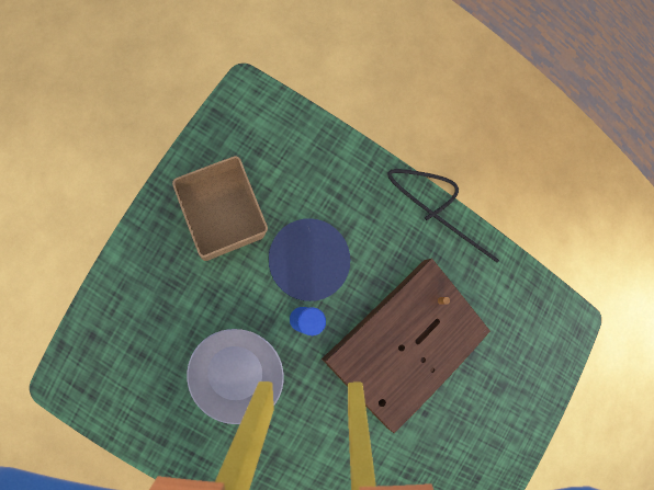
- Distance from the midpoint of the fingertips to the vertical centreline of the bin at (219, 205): 0.133 m
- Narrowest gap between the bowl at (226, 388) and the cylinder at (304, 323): 0.029 m
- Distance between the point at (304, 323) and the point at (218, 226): 0.141 m
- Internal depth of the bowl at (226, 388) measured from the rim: 0.025 m
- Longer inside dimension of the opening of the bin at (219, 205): 0.080 m
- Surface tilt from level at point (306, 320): 1 degree
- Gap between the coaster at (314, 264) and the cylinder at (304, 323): 0.007 m
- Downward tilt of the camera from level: 76 degrees
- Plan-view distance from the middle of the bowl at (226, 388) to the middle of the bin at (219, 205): 0.167 m
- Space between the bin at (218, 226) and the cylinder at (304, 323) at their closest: 0.081 m
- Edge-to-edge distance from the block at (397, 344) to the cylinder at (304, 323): 0.032 m
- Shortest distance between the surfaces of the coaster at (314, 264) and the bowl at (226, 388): 0.057 m
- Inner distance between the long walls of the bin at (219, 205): 0.068 m
